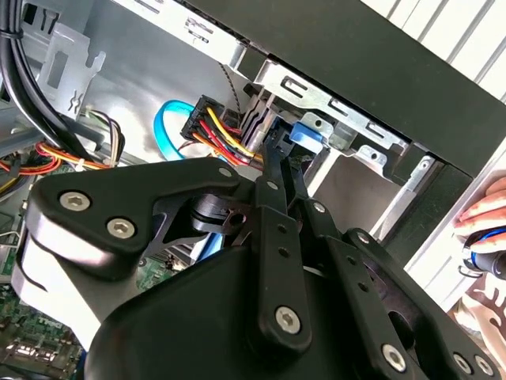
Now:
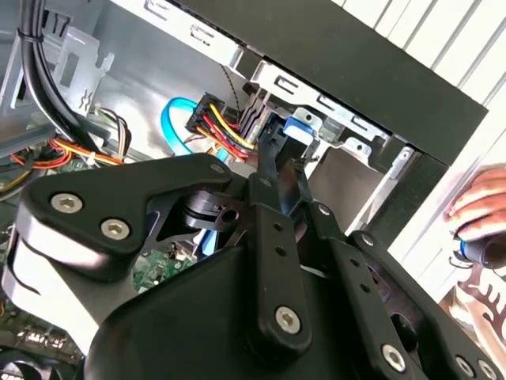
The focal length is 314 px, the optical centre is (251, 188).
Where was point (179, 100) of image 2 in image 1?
[174, 103]
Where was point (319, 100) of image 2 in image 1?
[330, 104]
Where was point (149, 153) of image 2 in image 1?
[145, 158]
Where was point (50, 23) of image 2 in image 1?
[37, 19]
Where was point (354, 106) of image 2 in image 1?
[370, 111]
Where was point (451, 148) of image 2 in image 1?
[477, 157]
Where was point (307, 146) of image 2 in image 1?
[316, 154]
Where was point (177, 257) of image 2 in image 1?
[174, 267]
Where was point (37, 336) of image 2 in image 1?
[27, 349]
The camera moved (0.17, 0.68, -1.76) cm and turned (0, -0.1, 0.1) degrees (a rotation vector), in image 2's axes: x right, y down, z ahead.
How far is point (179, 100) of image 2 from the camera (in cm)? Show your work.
In image 1: (174, 103)
Lens distortion: small
With the camera's turn undone = (174, 103) rotated by (0, 0.1, -0.1) degrees = (174, 103)
Parallax in x = 174 − 179 = -5 px, too small to triangulate
Depth ≈ 19.7 cm
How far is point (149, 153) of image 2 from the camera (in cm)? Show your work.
In image 1: (145, 158)
Lens distortion: small
With the camera's turn undone = (145, 158) rotated by (0, 0.1, -0.1) degrees = (146, 158)
Parallax in y = 158 − 153 = 5 px, too small to triangulate
Depth ≈ 33.6 cm
